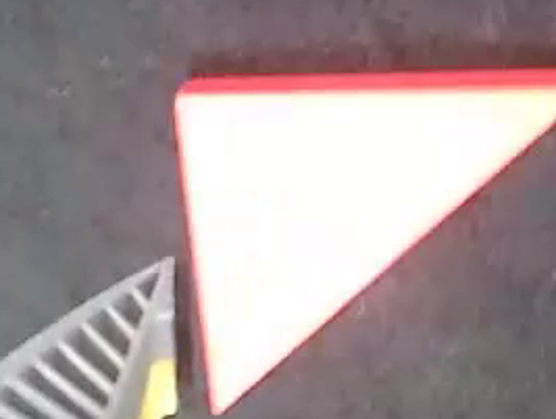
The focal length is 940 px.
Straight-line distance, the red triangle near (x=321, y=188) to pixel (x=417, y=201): 1.7cm.
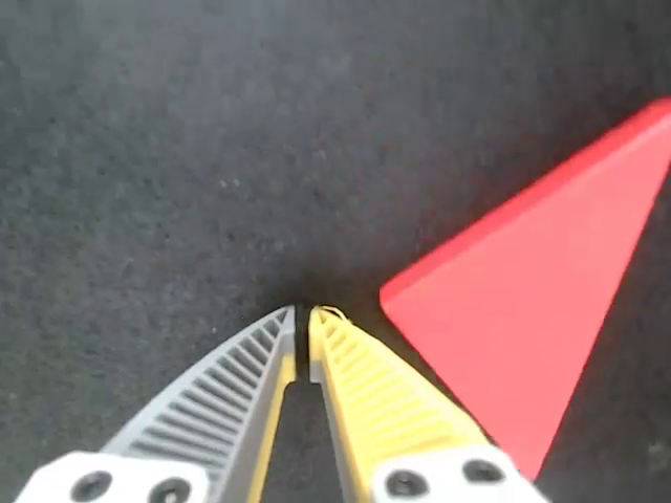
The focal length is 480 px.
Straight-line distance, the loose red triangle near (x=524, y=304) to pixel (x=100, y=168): 12.7cm.
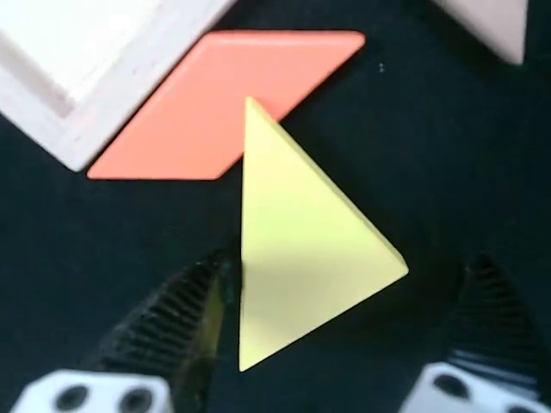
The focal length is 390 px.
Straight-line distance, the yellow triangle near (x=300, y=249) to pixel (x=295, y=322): 2.5cm.
